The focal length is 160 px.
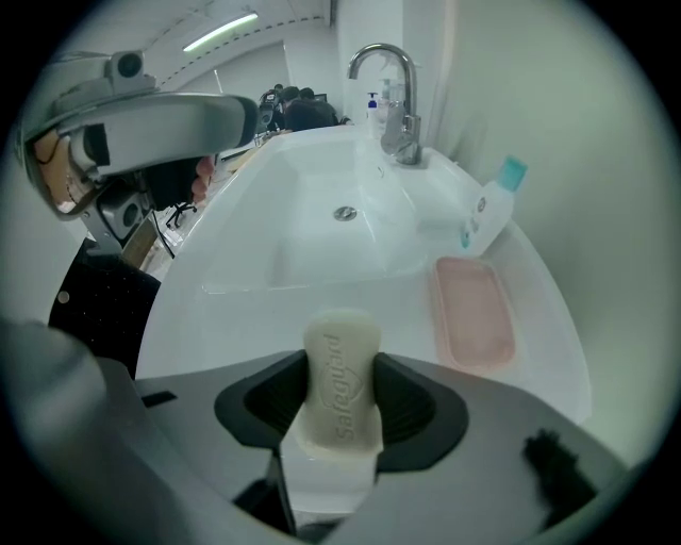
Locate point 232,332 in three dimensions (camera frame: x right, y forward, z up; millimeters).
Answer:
(-110, 138, -59)

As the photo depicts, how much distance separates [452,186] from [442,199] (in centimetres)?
3.6

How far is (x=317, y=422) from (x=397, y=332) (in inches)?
3.76

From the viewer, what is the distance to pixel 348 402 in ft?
0.265

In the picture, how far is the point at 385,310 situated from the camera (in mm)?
149

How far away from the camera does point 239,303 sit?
0.156 m

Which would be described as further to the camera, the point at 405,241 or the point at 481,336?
the point at 405,241

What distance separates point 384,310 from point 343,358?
0.074 metres

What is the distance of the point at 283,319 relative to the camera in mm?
147

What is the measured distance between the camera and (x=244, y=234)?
1.001 ft

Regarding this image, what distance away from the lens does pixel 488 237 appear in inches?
5.45

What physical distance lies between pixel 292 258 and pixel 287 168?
0.395 meters

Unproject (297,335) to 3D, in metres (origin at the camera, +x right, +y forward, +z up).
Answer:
(-0.041, 0.138, -0.056)

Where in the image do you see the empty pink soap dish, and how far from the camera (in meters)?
[472, 312], 0.136 meters

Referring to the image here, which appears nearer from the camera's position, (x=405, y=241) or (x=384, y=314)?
(x=384, y=314)

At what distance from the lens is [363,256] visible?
35.7 centimetres

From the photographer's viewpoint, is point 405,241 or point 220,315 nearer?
point 220,315

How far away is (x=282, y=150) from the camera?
0.482 m
